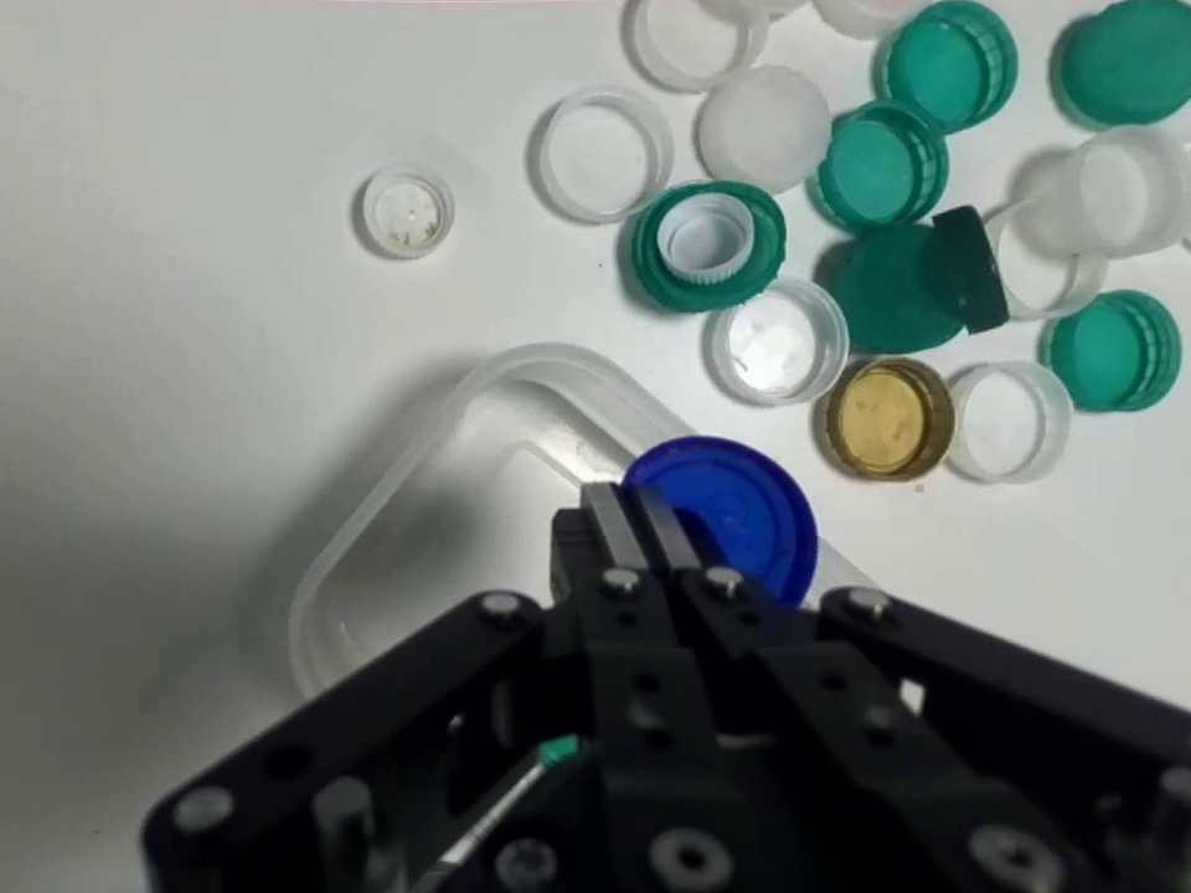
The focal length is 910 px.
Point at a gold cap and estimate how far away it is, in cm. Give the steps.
Position in the image: (887, 421)
Endpoints: (828, 435), (952, 404)
Apparent size = √((952 - 828)² + (435 - 404)²) = 128 px
Actual size ≈ 4.1 cm
Depth = focal length · actual size / apparent size = 910 · 4.1 / 128 = 29.1 cm
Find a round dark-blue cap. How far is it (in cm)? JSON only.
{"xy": [736, 509], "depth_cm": 17.3}
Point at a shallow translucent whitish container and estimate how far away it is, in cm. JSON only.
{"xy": [450, 521], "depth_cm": 27.4}
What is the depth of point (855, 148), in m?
0.286
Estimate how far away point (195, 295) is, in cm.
26.6
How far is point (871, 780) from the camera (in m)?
0.087
